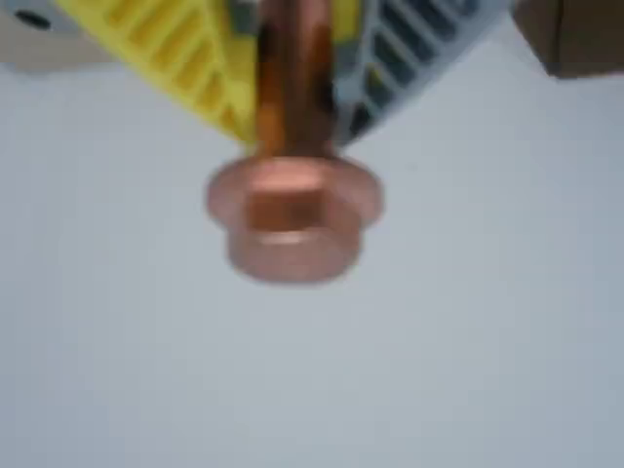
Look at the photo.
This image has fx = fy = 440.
How far away from the viewer does the surface at column 31, row 253 sit? Tell me briefly.
17 inches or so.
What is the direct line distance between the surface at column 369, row 418 and the surface at column 39, row 215? Answer in a sentence.
I'd say 15 inches.
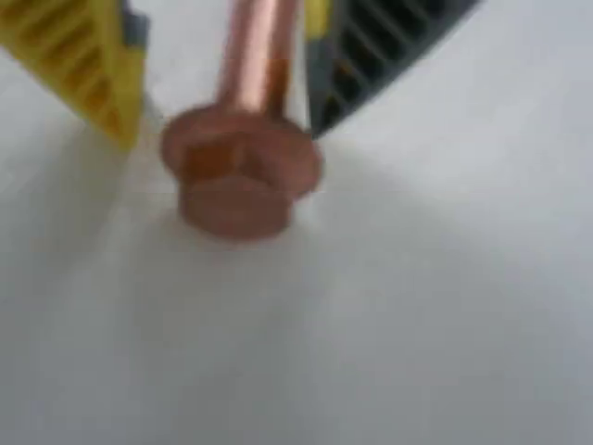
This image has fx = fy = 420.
How far away from the viewer does the surface at column 455, row 163 sit? Tell me briefly.
5 inches or so.
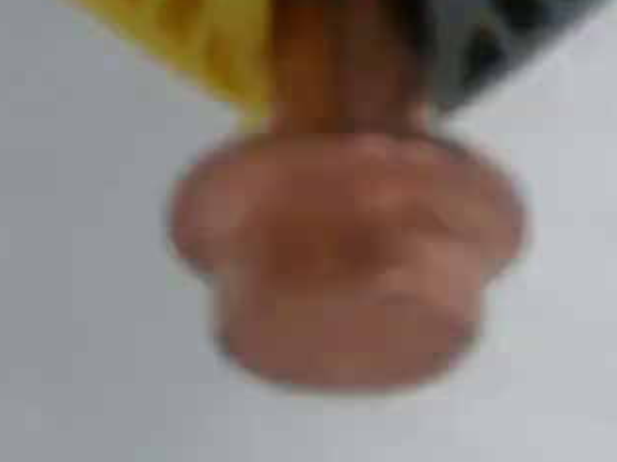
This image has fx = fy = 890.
How far away from the viewer does the surface at column 543, row 306 sit? Tell me briefly.
10 inches or so.
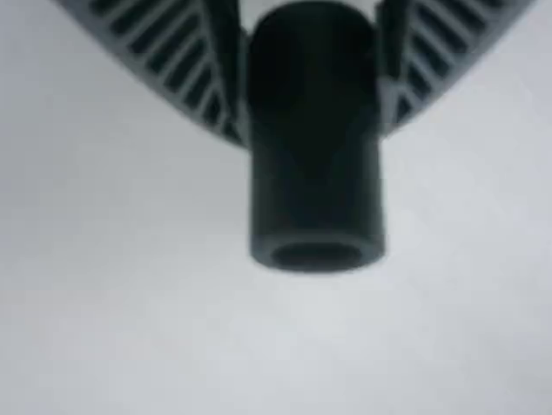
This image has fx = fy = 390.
How far away from the viewer does the surface at column 104, row 103 sit? Tell me briefly.
8 inches or so.
